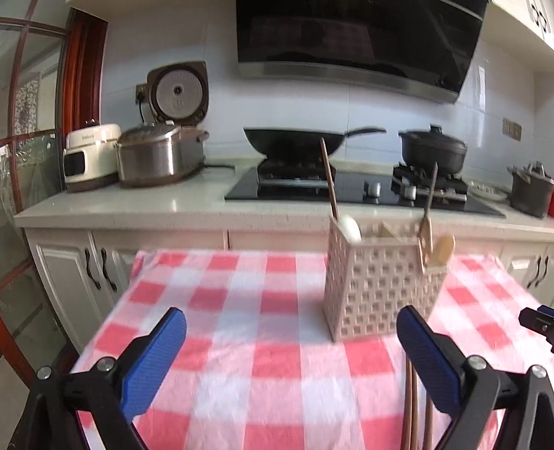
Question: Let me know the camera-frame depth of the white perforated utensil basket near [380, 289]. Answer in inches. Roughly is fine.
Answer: 11

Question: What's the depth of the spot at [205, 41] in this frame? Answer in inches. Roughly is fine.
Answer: 34

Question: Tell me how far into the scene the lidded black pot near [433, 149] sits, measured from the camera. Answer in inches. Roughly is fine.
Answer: 25

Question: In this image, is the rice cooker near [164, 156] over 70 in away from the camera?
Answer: no

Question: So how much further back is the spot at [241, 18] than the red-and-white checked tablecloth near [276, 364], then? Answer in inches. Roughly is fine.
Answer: 16

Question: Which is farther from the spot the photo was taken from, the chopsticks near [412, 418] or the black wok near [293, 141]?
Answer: black wok

